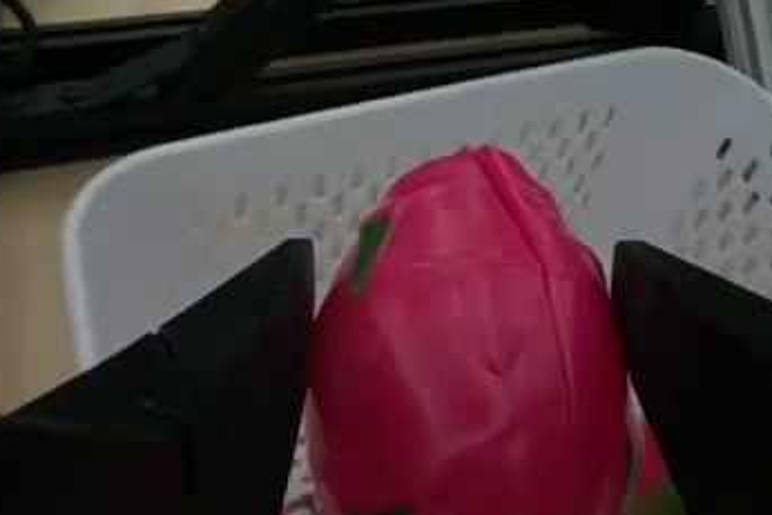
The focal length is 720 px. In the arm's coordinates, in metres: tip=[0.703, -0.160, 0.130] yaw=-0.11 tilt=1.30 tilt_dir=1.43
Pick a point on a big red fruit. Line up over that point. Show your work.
Big red fruit: at (467, 337)
Spot straight below the gripper: (466, 279)
Gap right in the picture: about -0.003 m
Gap up in the picture: about -0.017 m
Picture right, in the arm's axes = (cos(yaw), sin(yaw)) = (cos(-0.11), sin(-0.11)) = (0.994, -0.110)
Picture up, in the arm's axes = (-sin(yaw), cos(yaw)) = (0.110, 0.994)
Move = gap right * picture right + gap up * picture up = -0.003 * (0.994, -0.110) + (-0.017) * (0.110, 0.994) = (-0.005, -0.017) m
Target = tip + move = (0.703, -0.160) + (-0.005, -0.017) = (0.698, -0.177) m
Distance to move = sqrt((-0.005)^2 + (-0.017)^2) = 0.018 m
Lined up to begin with (within 0.02 m)? 0.018 < 0.02, so yes
